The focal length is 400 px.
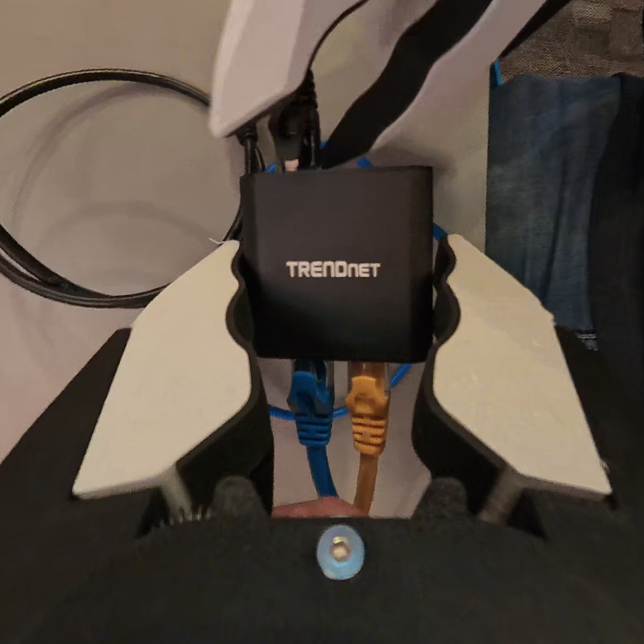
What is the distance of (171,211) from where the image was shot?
243 mm

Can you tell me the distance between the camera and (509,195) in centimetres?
31.7

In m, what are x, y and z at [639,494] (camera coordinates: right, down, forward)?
(0.047, 0.025, 0.059)

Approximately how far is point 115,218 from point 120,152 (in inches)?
1.53

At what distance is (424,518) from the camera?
0.055m

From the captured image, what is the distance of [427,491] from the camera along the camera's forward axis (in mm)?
61

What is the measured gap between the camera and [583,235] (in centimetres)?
30.6

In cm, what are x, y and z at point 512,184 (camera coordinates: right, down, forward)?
(16.1, -11.7, 31.6)

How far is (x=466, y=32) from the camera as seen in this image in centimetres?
9.6

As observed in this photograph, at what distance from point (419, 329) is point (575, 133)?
0.314 m

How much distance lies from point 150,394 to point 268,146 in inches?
8.03

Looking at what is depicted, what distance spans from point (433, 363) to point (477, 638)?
4.3 centimetres

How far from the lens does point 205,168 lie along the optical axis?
0.789ft

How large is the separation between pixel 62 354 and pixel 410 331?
231mm

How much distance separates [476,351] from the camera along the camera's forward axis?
0.082 meters

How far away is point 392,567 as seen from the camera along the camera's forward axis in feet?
0.168

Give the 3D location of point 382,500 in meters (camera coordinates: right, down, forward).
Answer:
(0.046, 0.127, 0.309)
